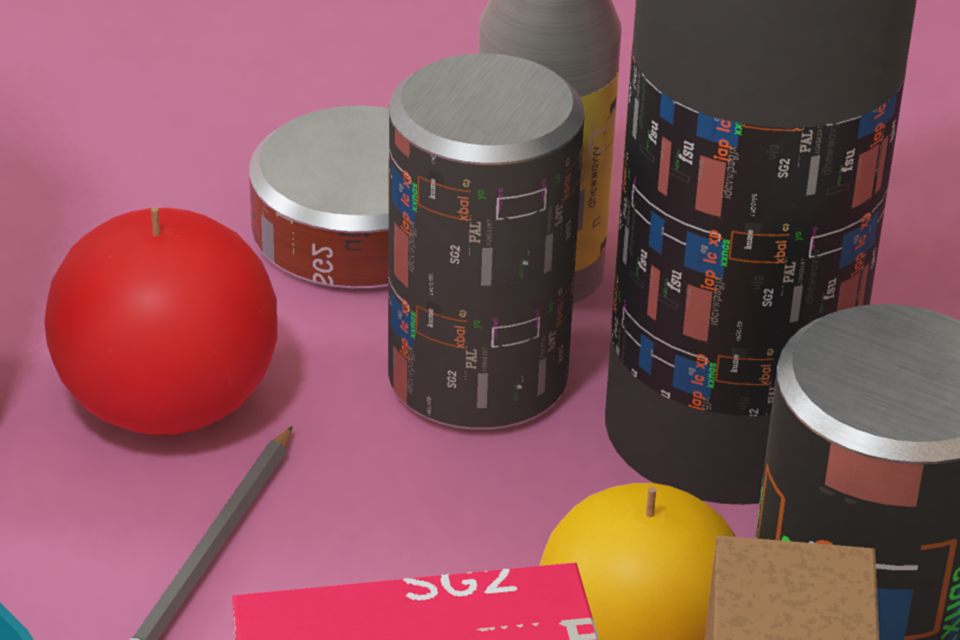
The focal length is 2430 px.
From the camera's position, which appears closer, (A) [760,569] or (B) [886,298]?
(A) [760,569]

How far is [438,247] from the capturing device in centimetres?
82.0

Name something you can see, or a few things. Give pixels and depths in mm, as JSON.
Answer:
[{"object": "can", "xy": [325, 197], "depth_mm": 922}]

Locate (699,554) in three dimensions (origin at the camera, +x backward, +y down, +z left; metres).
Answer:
(-0.738, 0.071, -0.067)

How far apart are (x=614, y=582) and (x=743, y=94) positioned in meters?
0.154

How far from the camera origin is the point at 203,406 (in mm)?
832

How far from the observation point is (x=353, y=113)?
38.14 inches

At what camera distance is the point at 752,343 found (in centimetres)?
79.8

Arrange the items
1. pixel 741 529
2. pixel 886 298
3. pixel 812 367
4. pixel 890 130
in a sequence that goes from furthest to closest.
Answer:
1. pixel 886 298
2. pixel 741 529
3. pixel 890 130
4. pixel 812 367

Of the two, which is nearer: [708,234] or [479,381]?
[708,234]

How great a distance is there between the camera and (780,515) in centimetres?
74.0

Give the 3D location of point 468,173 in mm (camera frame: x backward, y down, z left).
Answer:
(-797, -48, 4)

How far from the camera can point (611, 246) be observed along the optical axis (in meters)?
0.961

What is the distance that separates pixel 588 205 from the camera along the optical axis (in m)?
0.906

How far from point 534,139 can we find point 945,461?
0.599 ft

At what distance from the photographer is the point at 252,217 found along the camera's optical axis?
947 mm

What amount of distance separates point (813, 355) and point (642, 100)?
0.340ft
